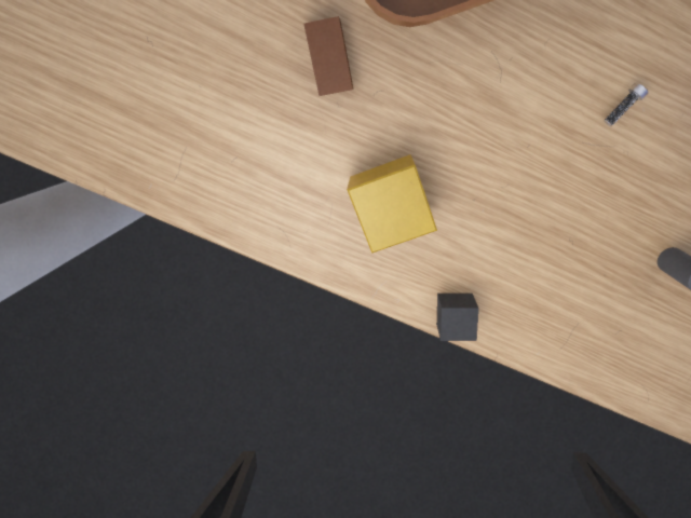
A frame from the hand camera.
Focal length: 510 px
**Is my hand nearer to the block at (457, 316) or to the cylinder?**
The block

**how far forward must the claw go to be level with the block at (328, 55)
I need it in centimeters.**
27.0 cm

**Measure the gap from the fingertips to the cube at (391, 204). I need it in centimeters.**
24.2 cm

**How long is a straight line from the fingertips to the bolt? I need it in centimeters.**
33.8 cm

